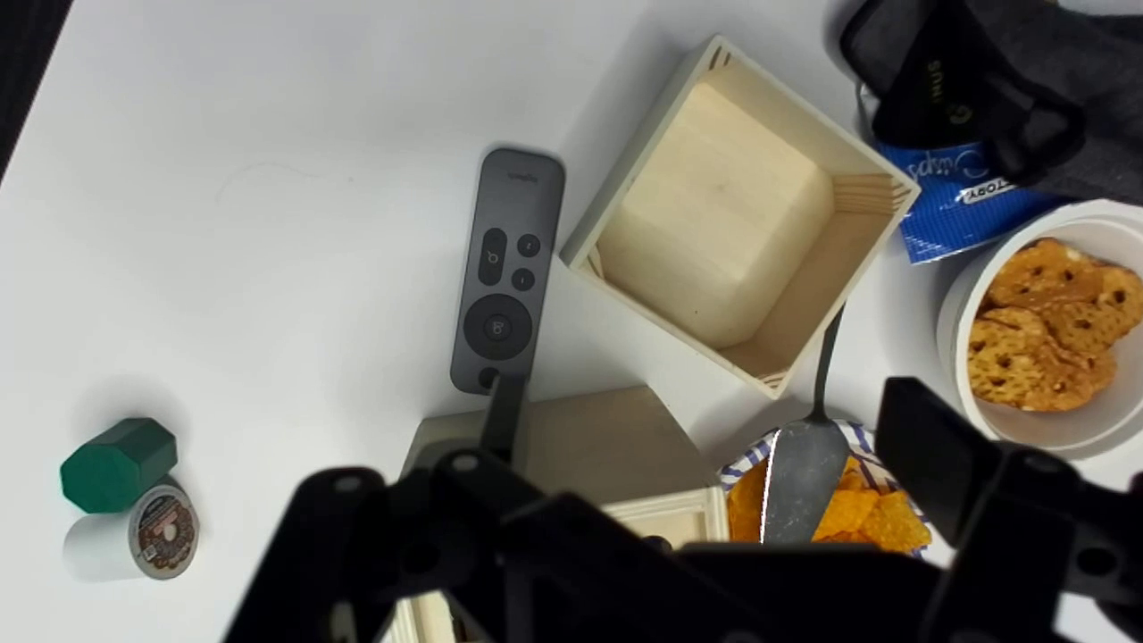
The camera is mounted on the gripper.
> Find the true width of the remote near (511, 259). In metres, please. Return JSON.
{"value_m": 0.048}
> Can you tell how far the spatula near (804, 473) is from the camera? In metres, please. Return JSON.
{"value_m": 0.380}
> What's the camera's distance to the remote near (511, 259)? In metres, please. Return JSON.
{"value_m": 0.370}
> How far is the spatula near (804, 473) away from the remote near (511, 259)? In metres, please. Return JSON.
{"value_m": 0.209}
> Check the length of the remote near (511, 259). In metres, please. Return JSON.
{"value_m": 0.141}
